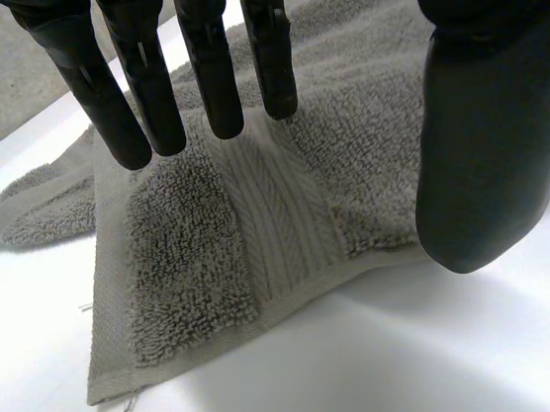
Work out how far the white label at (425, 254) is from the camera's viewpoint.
This image doesn't seem to have a white label in it.
What is the depth value of the towel at (195, 263)?
Around 6.3 inches.
